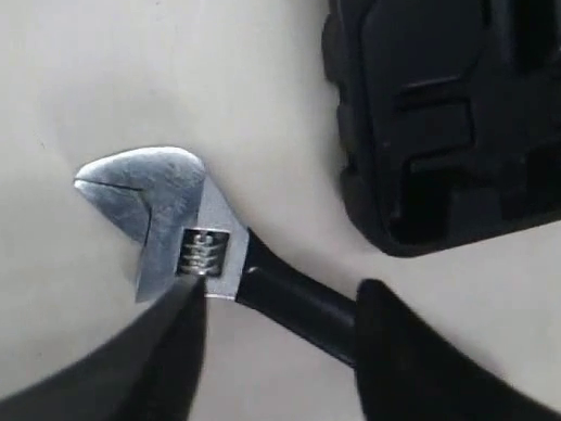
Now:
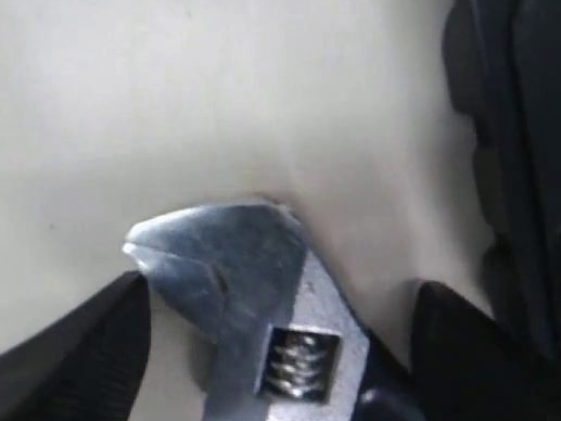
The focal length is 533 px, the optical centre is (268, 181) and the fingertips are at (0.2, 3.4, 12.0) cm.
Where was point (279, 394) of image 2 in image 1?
[189, 274]
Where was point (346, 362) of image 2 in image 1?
[234, 250]
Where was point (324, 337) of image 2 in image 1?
[219, 235]
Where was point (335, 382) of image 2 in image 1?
[227, 263]
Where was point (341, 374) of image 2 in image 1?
[231, 258]
